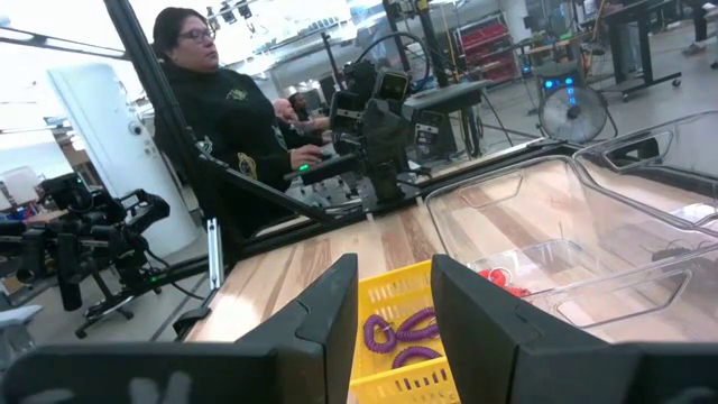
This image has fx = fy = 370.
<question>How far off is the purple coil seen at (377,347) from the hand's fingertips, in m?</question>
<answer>Approximately 0.270 metres.</answer>
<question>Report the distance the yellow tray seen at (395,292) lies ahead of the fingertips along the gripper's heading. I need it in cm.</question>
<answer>About 24.9 centimetres along the axis.</answer>
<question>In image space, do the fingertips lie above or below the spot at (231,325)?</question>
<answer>The fingertips appear above the spot at (231,325) in the image.</answer>
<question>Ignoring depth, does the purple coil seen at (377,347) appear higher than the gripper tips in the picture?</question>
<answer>No.</answer>
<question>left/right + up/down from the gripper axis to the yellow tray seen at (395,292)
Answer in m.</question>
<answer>Go 0.027 metres to the right and 0.177 metres down.</answer>
